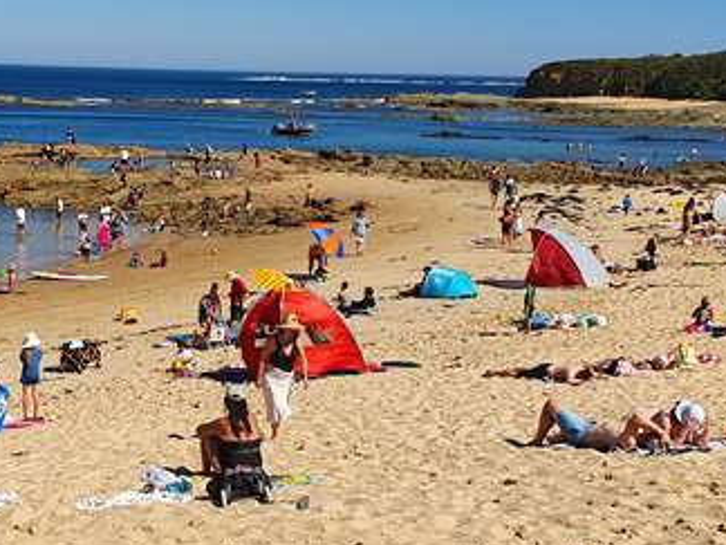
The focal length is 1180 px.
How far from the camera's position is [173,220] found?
132 feet

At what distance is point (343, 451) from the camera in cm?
1151

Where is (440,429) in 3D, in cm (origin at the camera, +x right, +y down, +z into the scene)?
(77, 163, 1257)

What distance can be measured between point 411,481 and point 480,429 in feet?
8.18

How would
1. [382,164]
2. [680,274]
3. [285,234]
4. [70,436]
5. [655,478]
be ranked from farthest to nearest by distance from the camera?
[382,164], [285,234], [680,274], [70,436], [655,478]

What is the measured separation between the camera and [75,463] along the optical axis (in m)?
11.3

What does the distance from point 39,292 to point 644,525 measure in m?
21.6

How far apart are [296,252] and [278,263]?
80.9 inches

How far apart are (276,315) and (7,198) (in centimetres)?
3091

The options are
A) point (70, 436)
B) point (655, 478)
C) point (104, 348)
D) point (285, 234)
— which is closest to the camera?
point (655, 478)

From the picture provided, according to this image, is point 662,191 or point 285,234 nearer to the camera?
point 285,234

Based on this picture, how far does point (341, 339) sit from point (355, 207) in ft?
86.5

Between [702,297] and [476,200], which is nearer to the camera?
[702,297]

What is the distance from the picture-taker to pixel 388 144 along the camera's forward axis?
7306 centimetres

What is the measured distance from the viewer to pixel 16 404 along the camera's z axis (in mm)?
15374

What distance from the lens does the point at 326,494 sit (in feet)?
31.7

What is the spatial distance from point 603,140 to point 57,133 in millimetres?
35226

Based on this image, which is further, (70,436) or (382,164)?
(382,164)

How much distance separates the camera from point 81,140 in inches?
2806

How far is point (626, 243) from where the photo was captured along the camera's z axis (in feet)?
109

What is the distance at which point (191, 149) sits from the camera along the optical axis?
63.8 meters

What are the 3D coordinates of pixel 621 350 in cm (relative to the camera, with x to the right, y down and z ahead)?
(367, 114, 1799)

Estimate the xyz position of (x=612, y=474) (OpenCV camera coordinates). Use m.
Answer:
(2.04, 1.68, 10.33)
